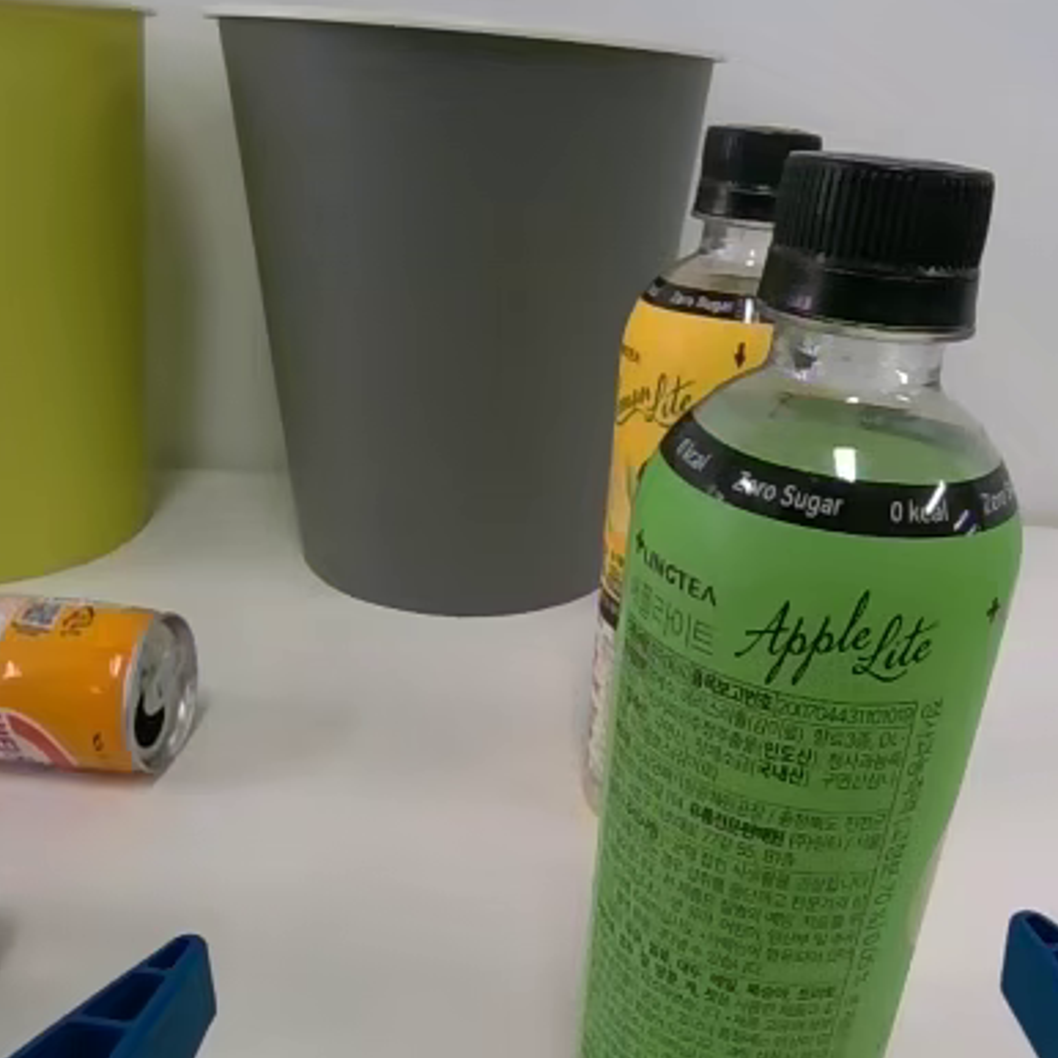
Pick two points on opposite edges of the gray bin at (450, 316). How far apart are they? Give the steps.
True size ≈ 22.5 cm
Edge pixels: (406, 610), (462, 32)
Size in the image = √((462 - 406)² + (610 - 32)²) = 581 px
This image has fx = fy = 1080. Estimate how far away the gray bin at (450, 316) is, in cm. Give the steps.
Distance = focal length × true size / size in the image = 1080 × 22.5 / 581 = 41.8 cm
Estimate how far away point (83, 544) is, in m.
0.487
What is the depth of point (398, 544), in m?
0.456
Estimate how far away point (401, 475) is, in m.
0.439
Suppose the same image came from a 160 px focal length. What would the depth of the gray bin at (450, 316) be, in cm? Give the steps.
Distance = focal length × true size / size in the image = 160 × 22.5 / 581 = 6.2 cm
